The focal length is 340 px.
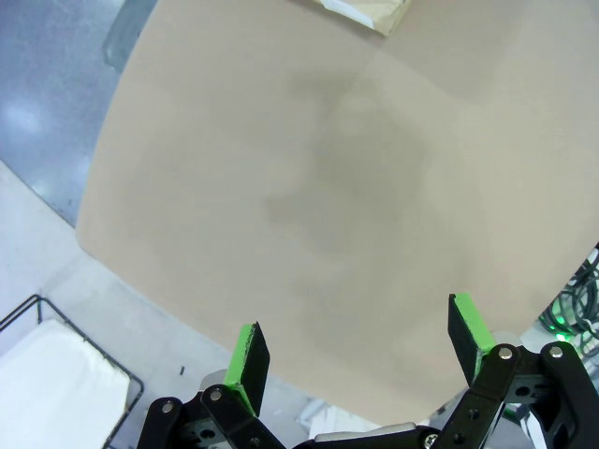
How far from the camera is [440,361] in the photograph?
0.409m

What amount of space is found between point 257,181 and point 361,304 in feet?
0.611

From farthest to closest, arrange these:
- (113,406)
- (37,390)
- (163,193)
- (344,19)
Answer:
1. (113,406)
2. (37,390)
3. (163,193)
4. (344,19)

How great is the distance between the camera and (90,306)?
1.767 meters

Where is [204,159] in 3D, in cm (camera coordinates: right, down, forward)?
(-10.6, -7.7, 35.8)

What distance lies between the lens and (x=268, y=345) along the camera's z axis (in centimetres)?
43.8

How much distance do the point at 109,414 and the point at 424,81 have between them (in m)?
2.198

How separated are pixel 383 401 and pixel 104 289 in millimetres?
1768

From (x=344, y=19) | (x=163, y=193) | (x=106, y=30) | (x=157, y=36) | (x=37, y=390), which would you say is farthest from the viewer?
(x=37, y=390)

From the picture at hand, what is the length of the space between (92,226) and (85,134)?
1.309m

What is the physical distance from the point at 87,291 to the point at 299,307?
1.854 metres

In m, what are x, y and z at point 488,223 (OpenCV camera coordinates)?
(0.205, -0.008, 0.335)

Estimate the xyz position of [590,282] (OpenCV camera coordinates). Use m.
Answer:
(0.497, 0.091, 0.428)

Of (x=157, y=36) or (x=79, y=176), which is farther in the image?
(x=79, y=176)

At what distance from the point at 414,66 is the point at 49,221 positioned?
205.6 cm

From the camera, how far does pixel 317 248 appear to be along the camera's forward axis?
376mm

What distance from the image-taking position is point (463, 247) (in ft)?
1.146

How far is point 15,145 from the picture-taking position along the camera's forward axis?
1.479 meters

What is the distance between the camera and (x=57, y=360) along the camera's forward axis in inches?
63.56

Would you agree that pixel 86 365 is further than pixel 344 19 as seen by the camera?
Yes

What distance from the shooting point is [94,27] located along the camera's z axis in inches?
46.34

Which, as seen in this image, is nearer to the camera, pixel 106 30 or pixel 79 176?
pixel 106 30

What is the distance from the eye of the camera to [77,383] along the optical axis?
5.247ft
